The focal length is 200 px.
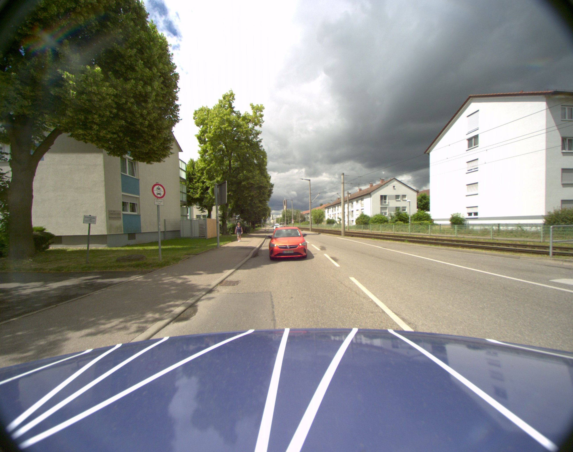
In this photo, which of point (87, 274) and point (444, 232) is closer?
point (87, 274)

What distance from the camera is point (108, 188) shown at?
12.1 m

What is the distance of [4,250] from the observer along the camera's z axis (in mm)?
8323

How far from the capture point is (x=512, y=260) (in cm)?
723

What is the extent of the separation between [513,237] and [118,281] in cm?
2543

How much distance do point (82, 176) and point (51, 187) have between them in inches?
72.8

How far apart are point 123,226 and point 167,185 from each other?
6780 mm

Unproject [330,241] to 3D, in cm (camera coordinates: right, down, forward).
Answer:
(380, 116, 1768)

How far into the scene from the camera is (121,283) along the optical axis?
5905mm

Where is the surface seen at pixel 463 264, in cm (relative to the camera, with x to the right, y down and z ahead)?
(635, 132, 729)

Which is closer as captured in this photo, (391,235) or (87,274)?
(87,274)

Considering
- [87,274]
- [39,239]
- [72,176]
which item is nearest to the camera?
[87,274]

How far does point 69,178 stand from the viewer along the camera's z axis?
38.2ft

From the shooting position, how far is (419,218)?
29295mm

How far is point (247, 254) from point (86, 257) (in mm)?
7306

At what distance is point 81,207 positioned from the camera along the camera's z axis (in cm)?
1176

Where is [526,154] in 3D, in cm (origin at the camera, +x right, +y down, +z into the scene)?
(2195, -682, 1852)

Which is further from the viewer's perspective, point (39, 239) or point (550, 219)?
point (550, 219)

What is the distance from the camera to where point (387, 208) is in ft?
153

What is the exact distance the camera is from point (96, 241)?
12.0 meters

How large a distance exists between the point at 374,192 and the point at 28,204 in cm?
4921

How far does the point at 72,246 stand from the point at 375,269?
649 inches

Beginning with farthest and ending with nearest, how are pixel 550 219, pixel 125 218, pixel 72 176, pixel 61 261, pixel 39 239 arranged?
pixel 550 219, pixel 125 218, pixel 72 176, pixel 39 239, pixel 61 261
